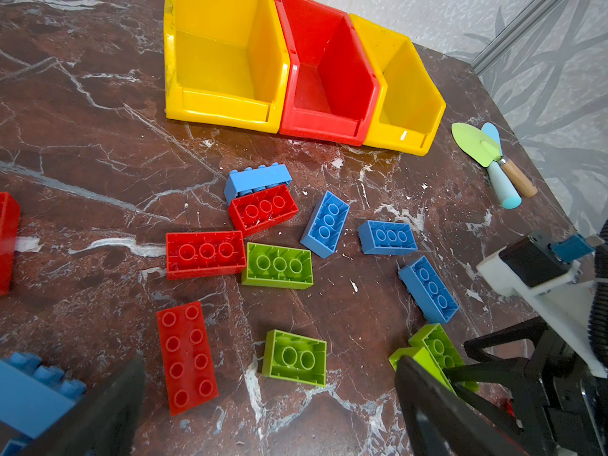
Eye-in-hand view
Question: To set a block down between the green brick @ (x=294, y=360) and the red lego @ (x=183, y=333) in the image, which side of the green brick @ (x=294, y=360) should it go on, right or left?
Answer: Left

Question: From the viewpoint of someone standing in front of the camera but facing away from the lens, on which side, left or right, does the red lego @ (x=183, y=333) sit relative to the green brick @ (x=294, y=360)?
Answer: Left

